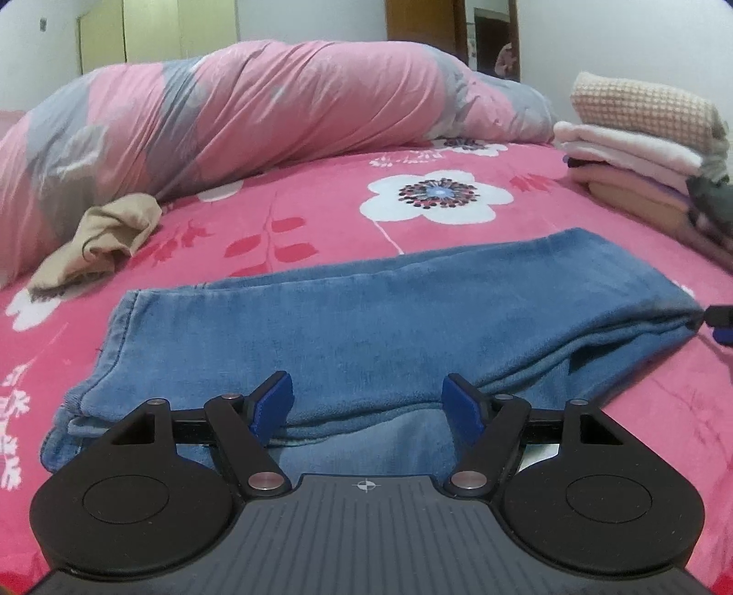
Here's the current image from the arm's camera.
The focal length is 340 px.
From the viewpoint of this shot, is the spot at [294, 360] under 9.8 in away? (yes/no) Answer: Yes.
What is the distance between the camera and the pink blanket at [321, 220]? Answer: 16.9 in or so.
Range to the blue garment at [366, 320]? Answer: About 8.4 in.
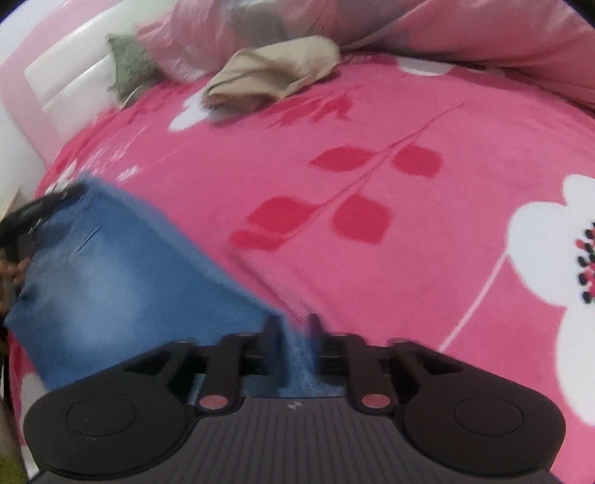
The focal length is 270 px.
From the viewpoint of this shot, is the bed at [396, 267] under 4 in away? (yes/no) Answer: No.
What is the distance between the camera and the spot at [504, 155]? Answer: 7.4 in or so.
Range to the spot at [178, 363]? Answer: About 2.7 in.
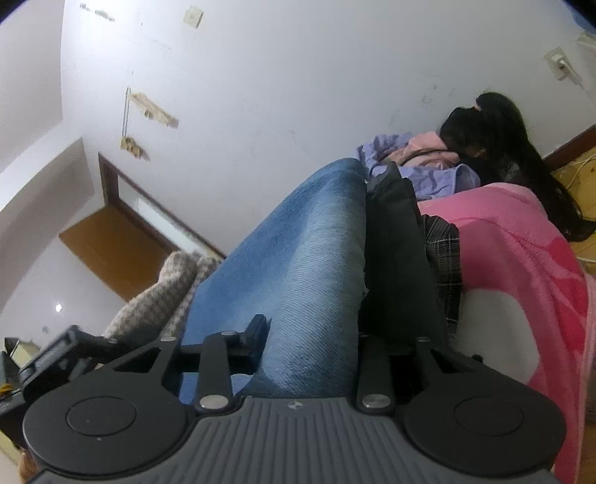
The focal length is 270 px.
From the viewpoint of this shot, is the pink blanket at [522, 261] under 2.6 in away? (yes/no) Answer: No.
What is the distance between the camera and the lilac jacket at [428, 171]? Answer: 14.9 in or so.
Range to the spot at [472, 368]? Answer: About 2.5 in.
